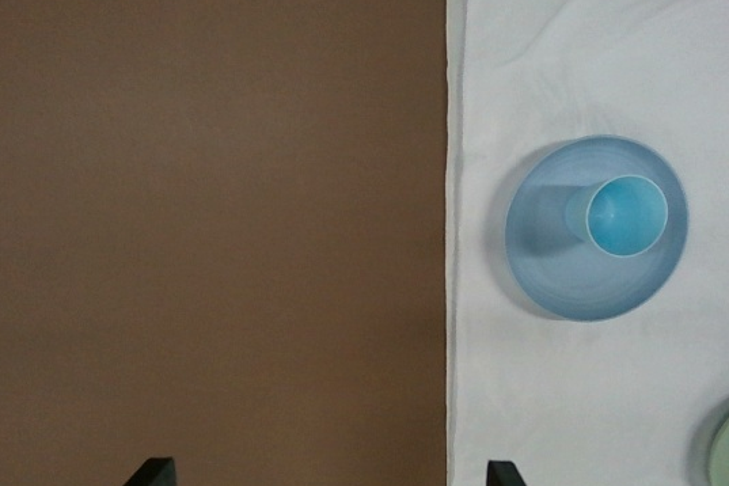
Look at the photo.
For it to be horizontally centred in the picture, the blue plate at (574, 280) would have to travel to the left.
In the camera's frame, moving the small light-blue blue cup at (618, 215) to where the blue plate at (574, 280) is takes 30 millimetres left, 67 millimetres down and 40 millimetres forward.
